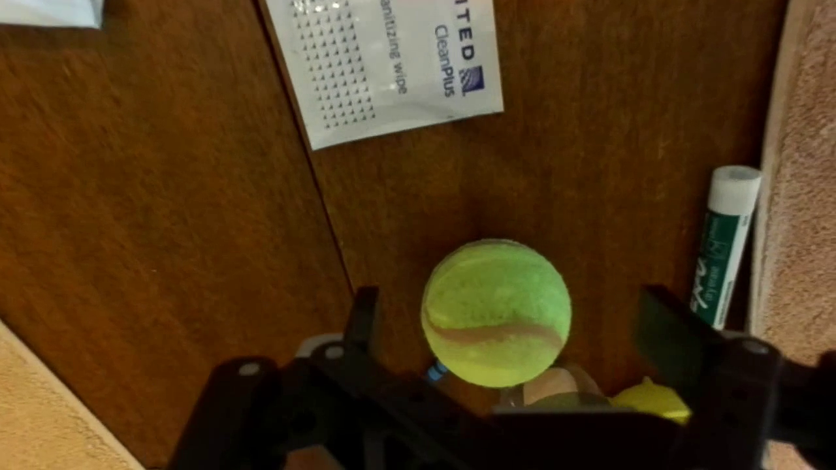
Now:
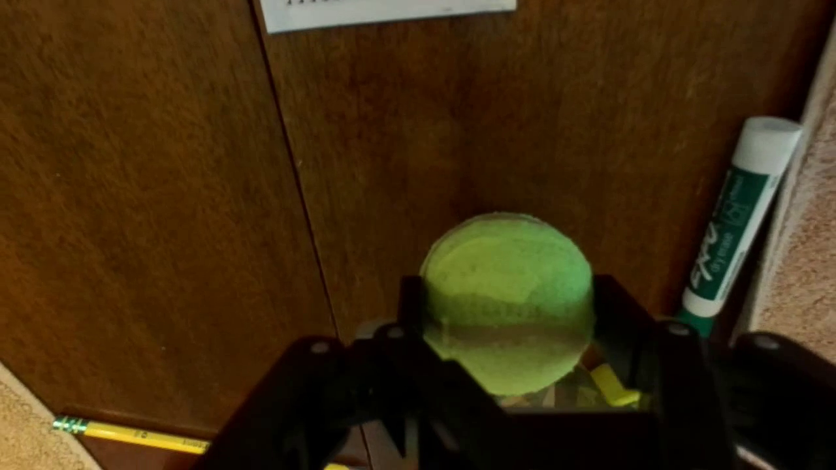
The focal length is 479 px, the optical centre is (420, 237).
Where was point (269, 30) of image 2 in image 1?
[313, 148]
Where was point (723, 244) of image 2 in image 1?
[711, 276]
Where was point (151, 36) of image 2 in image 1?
[224, 161]
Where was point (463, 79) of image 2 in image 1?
[468, 165]
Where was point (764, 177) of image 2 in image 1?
[736, 218]
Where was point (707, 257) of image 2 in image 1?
[700, 288]
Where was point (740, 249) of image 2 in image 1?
[728, 279]
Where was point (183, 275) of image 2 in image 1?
[251, 341]
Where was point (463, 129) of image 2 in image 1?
[472, 202]
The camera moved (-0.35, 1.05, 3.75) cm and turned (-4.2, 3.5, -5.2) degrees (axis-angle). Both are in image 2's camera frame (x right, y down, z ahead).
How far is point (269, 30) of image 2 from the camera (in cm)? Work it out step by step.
Same point in image 1: (313, 148)
Lens distortion: small
Without the rotation = (313, 148) rotated by (4.2, -3.5, 5.2) degrees = (290, 98)
Shift in y = 98 - 30 = 68 px
Pixels from centre = 98 - 237 = -139 px
Depth = (focal length × move down - pixels from centre × move ahead) / shift = (479 × 1.05 - (-139) × 3.75) / 68 = (502.95 - (-521.25)) / 68 = 1024.2 / 68 = 15.1 cm
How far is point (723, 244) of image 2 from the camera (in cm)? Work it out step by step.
Same point in image 1: (711, 276)
Lens distortion: small
Without the rotation = (711, 276) rotated by (4.2, -3.5, 5.2) degrees = (668, 264)
Shift in x = 668 - 723 = -55 px
Pixels from centre = 668 - 420 = 248 px
Depth = (focal length × move right - pixels from centre × move ahead) / shift = (479 × (-0.35) - 248 × 3.75) / (-55) = (-167.65 - 930) / (-55) = -1097.65 / (-55) = 20.0 cm
